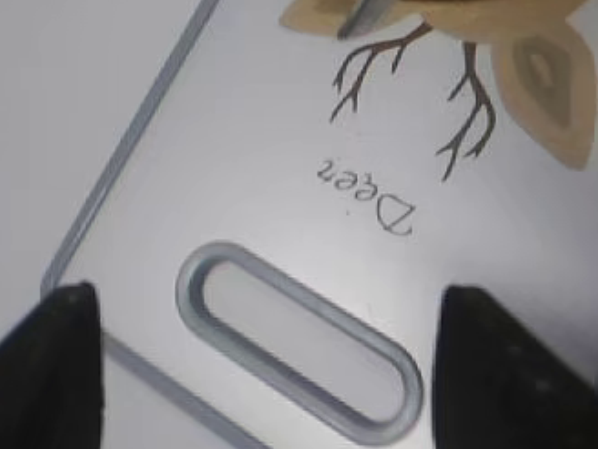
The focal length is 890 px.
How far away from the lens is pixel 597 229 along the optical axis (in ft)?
1.142

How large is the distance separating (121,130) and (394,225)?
0.441ft

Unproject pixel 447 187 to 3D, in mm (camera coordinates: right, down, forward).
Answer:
(59, -15, 363)

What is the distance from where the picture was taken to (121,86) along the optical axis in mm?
411

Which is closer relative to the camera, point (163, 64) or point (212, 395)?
point (212, 395)

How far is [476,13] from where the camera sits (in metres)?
0.369

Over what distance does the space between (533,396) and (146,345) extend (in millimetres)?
309

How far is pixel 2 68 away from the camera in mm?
429

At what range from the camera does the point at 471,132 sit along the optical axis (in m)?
0.363

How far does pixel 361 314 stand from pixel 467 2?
0.446 ft

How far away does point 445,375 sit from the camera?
0.116 metres

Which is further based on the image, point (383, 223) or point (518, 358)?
point (383, 223)

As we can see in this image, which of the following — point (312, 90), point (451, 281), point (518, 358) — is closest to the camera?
point (518, 358)

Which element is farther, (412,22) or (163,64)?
(163,64)

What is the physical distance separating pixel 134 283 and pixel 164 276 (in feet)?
0.048

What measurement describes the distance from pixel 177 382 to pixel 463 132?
0.515 ft

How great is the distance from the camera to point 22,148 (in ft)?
1.379

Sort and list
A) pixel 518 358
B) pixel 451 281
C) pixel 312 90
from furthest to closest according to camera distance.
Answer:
pixel 312 90, pixel 451 281, pixel 518 358

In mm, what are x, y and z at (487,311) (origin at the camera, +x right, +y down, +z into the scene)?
(23, 10, 112)

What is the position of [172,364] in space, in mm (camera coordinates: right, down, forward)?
(-53, 58, 383)

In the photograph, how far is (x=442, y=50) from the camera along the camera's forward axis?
370 mm

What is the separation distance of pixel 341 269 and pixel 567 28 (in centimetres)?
13.3

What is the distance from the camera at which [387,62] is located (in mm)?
375
